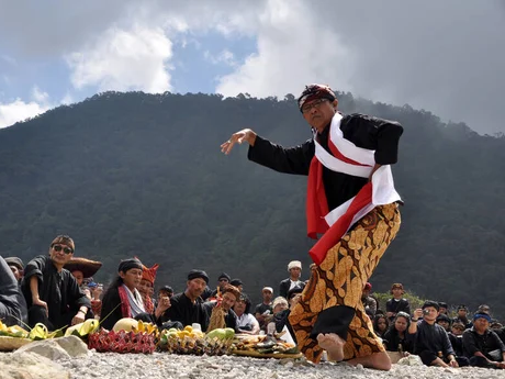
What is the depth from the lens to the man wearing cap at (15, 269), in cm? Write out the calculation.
Edges: (4, 257), (20, 283)
True size across the line of sight ≈ 38.3 cm
Size in the image = sqrt((20 - 4)^2 + (283 - 257)^2) = 31 px
Focal length ≈ 660 px
Depth = focal length * true size / size in the image = 660 * 38.3 / 31 = 815.4 cm
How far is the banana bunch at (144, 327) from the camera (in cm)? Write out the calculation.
Edges: (134, 326), (158, 329)
True size across the line of sight ≈ 20.6 cm
Size in the image = sqrt((158 - 134)^2 + (329 - 326)^2) = 24 px
Depth = focal length * true size / size in the image = 660 * 20.6 / 24 = 566.5 cm
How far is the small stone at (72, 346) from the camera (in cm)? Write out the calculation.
Edges: (55, 338), (87, 354)
True size across the line of sight ≈ 23.4 cm
Size in the image = sqrt((87 - 55)^2 + (354 - 338)^2) = 36 px
Depth = focal length * true size / size in the image = 660 * 23.4 / 36 = 429.0 cm
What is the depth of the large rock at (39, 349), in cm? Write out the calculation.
Edges: (22, 346), (70, 357)
True size across the line of sight ≈ 29.3 cm
Size in the image = sqrt((70 - 22)^2 + (357 - 346)^2) = 49 px
Depth = focal length * true size / size in the image = 660 * 29.3 / 49 = 394.7 cm
